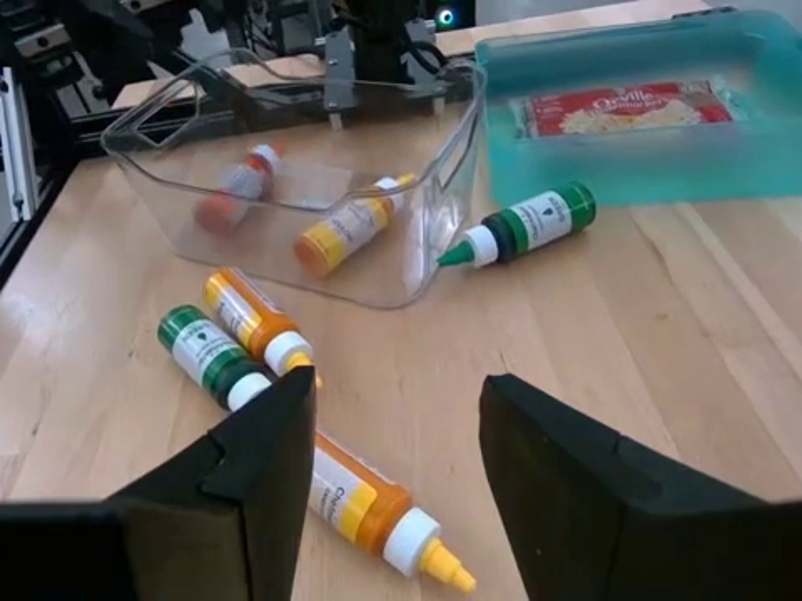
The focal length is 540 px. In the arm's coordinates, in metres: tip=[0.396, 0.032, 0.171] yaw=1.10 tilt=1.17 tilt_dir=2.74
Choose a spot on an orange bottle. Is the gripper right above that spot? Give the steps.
Orange bottle: pixel (363, 503)
Spot straight below the gripper: below the picture
Error right in the picture ≈ -0.030 m
Error up in the picture ≈ 0.050 m
Picture right, in the arm's axes = (cos(yaw), sin(yaw)) = (cos(1.10), sin(1.10)) = (0.454, 0.891)
Picture up, in the arm's axes = (-sin(yaw), cos(yaw)) = (-0.891, 0.454)
Move = error right × picture right + error up × picture up = -0.030 × (0.454, 0.891) + 0.050 × (-0.891, 0.454) = (-0.058, -0.004) m
New position = tip + move = (0.396, 0.032) + (-0.058, -0.004) = (0.338, 0.028) m
Distance to move = √((-0.058)² + (-0.004)²) = 0.058 m
Lined up (within 0.02 m)? 0.058 ≥ 0.02, so no
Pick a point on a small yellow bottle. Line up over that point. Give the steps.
Small yellow bottle: pixel (333, 239)
Spot straight below the gripper: below the picture
Error right in the picture ≈ -0.043 m
Error up in the picture ≈ 0.209 m
Picture right, in the arm's axes = (cos(yaw), sin(yaw)) = (cos(1.10), sin(1.10)) = (0.454, 0.891)
Picture up, in the arm's axes = (-sin(yaw), cos(yaw)) = (-0.891, 0.454)
Move = error right × picture right + error up × picture up = -0.043 × (0.454, 0.891) + 0.209 × (-0.891, 0.454) = (-0.206, 0.057) m
New position = tip + move = (0.396, 0.032) + (-0.206, 0.057) = (0.190, 0.089) m
Distance to move = √((-0.206)² + 0.057²) = 0.214 m
Lined up before moving (within 0.02 m)? 0.214 ≥ 0.02, so no
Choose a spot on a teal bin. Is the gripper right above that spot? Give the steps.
Teal bin: pixel (719, 164)
Spot straight below the gripper: below the picture
Error right in the picture ≈ 0.231 m
Error up in the picture ≈ 0.277 m
Picture right, in the arm's axes = (cos(yaw), sin(yaw)) = (cos(1.10), sin(1.10)) = (0.454, 0.891)
Picture up, in the arm's axes = (-sin(yaw), cos(yaw)) = (-0.891, 0.454)
Move = error right × picture right + error up × picture up = 0.231 × (0.454, 0.891) + 0.277 × (-0.891, 0.454) = (-0.142, 0.332) m
New position = tip + move = (0.396, 0.032) + (-0.142, 0.332) = (0.254, 0.364) m
Distance to move = √((-0.142)² + 0.332²) = 0.361 m
Lined up (within 0.02 m)? 0.361 ≥ 0.02, so no
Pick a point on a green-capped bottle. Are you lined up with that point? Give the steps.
Green-capped bottle: pixel (211, 358)
Spot straight below the gripper: below the picture
Error right in the picture ≈ -0.122 m
Error up in the picture ≈ 0.148 m
Picture right, in the arm's axes = (cos(yaw), sin(yaw)) = (cos(1.10), sin(1.10)) = (0.454, 0.891)
Picture up, in the arm's axes = (-sin(yaw), cos(yaw)) = (-0.891, 0.454)
Move = error right × picture right + error up × picture up = -0.122 × (0.454, 0.891) + 0.148 × (-0.891, 0.454) = (-0.187, -0.042) m
New position = tip + move = (0.396, 0.032) + (-0.187, -0.042) = (0.209, -0.010) m
Distance to move = √((-0.187)² + (-0.042)²) = 0.192 m
Lined up (within 0.02 m)? 0.192 ≥ 0.02, so no
